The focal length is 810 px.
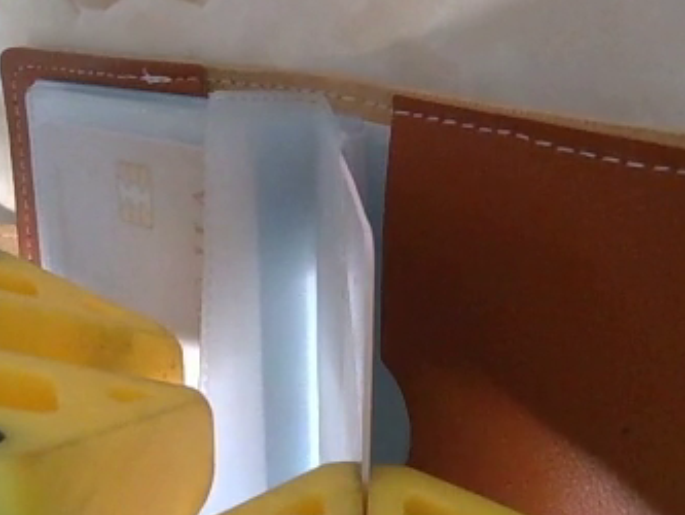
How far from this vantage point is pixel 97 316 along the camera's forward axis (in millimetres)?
122

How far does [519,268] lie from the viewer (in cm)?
11.3

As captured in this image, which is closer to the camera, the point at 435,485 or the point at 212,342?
the point at 435,485

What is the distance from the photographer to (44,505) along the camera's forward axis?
0.080 metres

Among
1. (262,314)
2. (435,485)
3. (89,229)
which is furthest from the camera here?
(89,229)

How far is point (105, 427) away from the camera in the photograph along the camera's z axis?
0.292 feet

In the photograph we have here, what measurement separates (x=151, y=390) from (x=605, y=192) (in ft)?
0.208

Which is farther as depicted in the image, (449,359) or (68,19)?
(68,19)

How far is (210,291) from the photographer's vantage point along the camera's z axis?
5.23 inches

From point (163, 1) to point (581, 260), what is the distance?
9.0 cm

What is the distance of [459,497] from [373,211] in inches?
2.12

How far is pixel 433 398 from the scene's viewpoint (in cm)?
12.7

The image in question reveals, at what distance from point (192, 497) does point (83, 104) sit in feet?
0.257

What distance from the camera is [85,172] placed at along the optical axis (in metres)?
0.152

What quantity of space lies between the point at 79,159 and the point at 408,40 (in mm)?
68

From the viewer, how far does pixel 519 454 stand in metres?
0.120

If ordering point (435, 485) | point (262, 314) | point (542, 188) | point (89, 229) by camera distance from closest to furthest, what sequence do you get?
1. point (435, 485)
2. point (542, 188)
3. point (262, 314)
4. point (89, 229)

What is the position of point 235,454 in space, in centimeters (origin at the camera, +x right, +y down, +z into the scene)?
(-1.8, 3.2, 13.7)

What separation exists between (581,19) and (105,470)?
0.265 feet

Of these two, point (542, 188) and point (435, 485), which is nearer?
point (435, 485)

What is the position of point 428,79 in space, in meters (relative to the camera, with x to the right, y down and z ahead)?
(0.013, -0.027, 0.121)

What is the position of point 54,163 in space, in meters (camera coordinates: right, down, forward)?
(-0.056, -0.018, 0.157)

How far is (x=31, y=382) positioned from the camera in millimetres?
96
